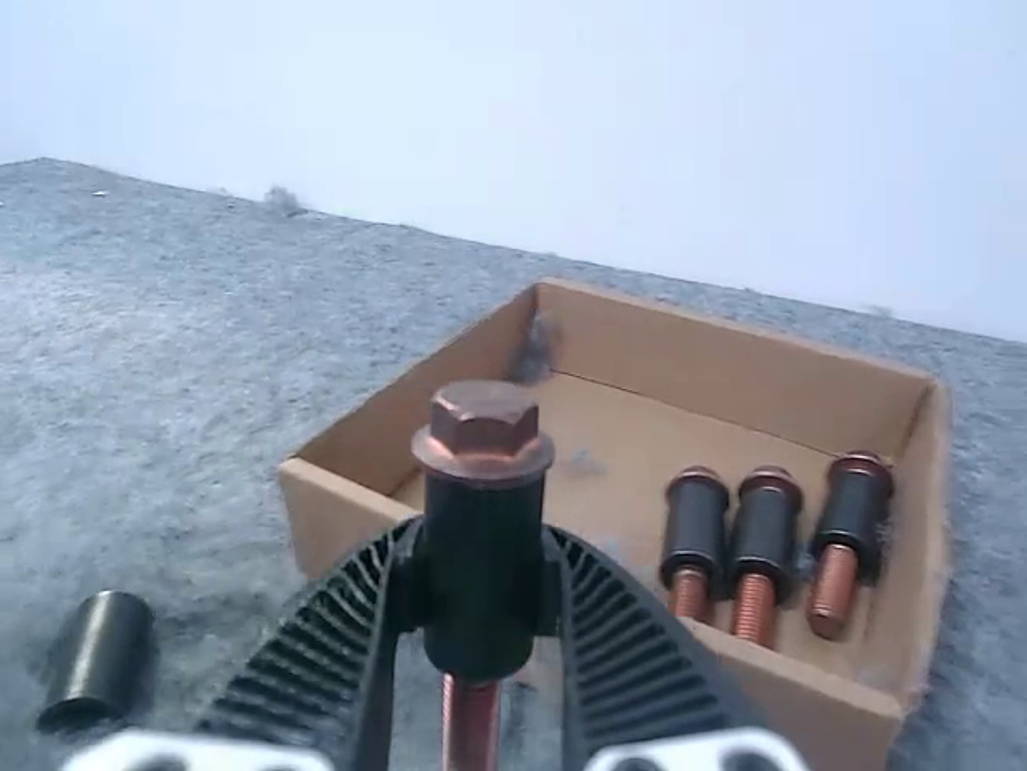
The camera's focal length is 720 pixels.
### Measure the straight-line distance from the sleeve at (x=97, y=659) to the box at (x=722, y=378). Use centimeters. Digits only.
21.5

